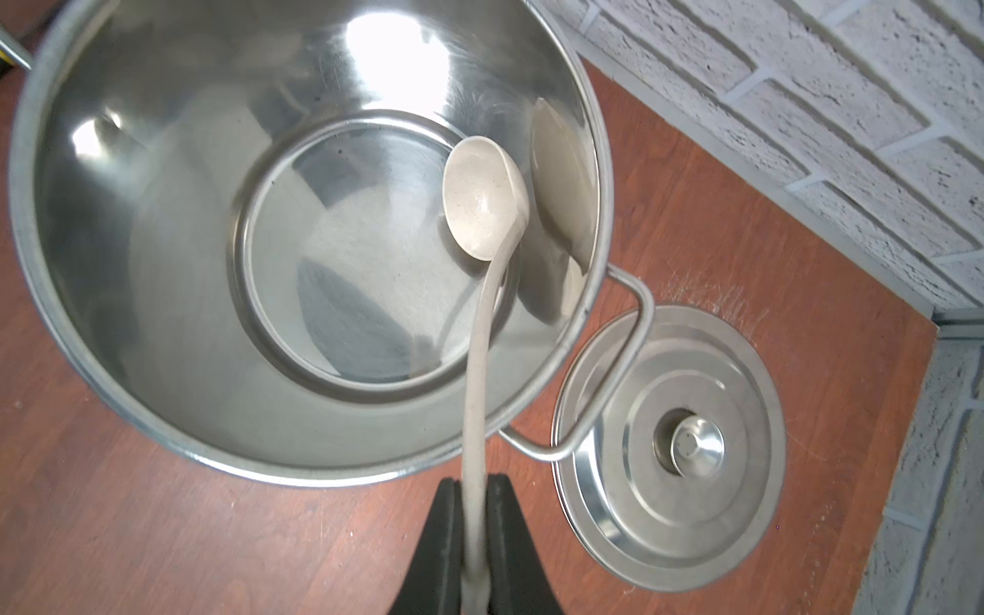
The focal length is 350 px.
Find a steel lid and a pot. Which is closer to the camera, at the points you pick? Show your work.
Steel lid: pixel (671, 479), depth ≈ 33.5 cm
Pot: pixel (254, 280), depth ≈ 29.6 cm
Depths: 29.6 < 33.5
Closer: pot
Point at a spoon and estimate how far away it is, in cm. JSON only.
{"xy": [487, 199], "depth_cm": 25.3}
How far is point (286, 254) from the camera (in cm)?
30.2
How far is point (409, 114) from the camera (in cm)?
31.4
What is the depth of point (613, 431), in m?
0.331
